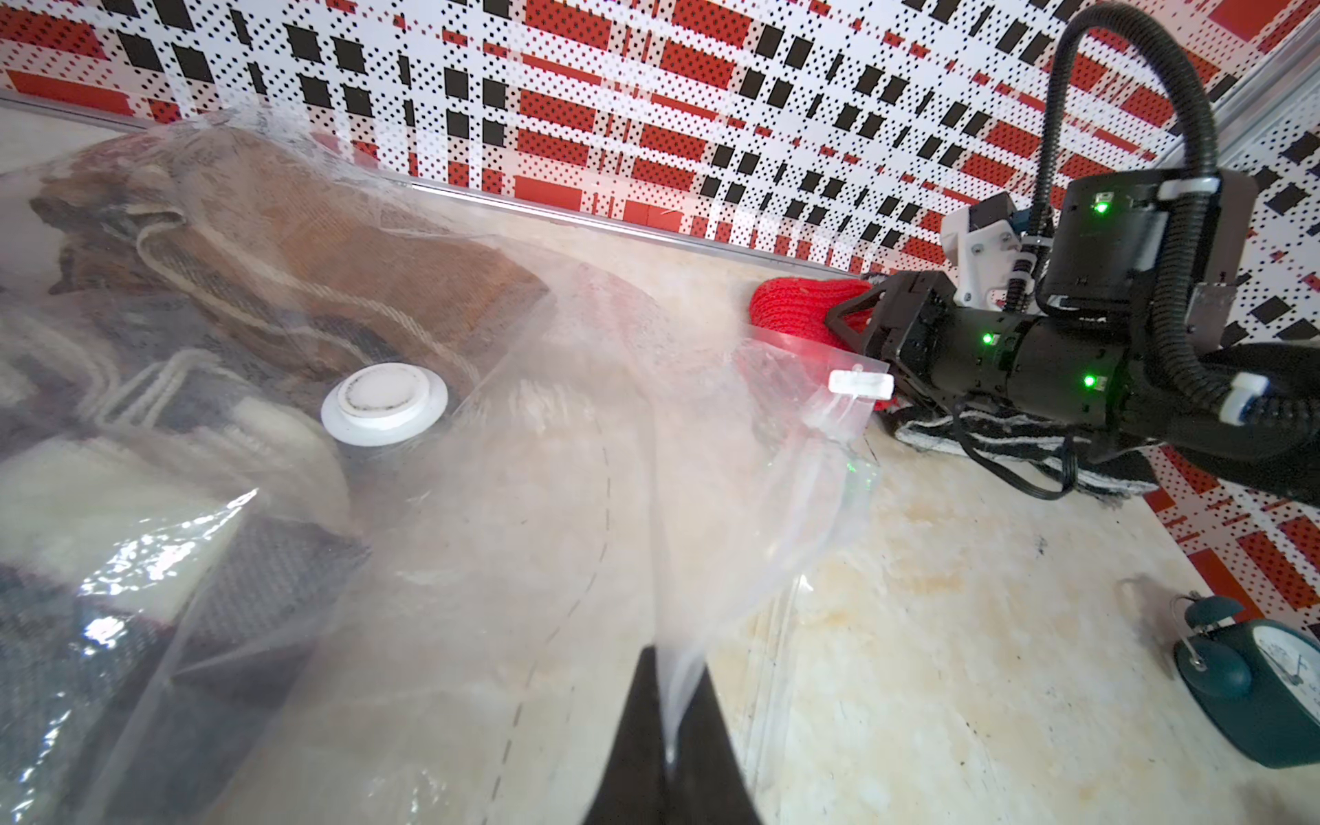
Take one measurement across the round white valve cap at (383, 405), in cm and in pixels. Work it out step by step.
True size ≈ 3.8 cm
Edge pixels: (376, 364), (391, 442)
Size in pixels = √((391 − 376)² + (442 − 364)²) = 79 px
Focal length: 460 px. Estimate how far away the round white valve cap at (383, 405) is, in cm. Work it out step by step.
Distance = focal length × true size ÷ size in pixels = 460 × 3.8 ÷ 79 = 22.1 cm
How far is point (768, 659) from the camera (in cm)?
27.0
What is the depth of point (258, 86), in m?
0.384
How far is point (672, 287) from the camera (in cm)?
44.6
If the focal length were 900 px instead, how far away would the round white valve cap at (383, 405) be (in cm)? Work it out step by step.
Distance = focal length × true size ÷ size in pixels = 900 × 3.8 ÷ 79 = 43.3 cm
